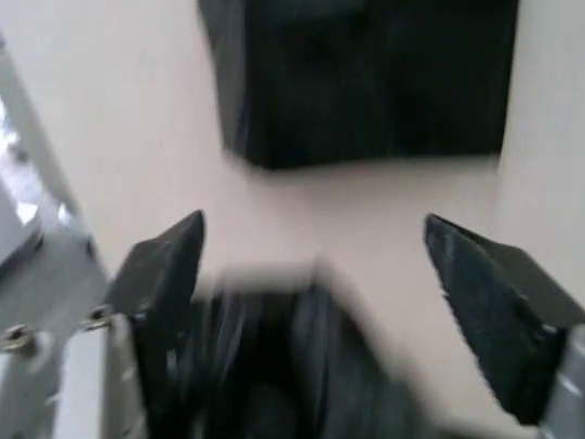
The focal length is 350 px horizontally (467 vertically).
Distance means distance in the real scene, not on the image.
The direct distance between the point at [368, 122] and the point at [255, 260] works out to 266 mm.
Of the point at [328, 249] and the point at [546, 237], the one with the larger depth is the point at [328, 249].
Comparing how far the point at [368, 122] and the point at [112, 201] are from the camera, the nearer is the point at [368, 122].
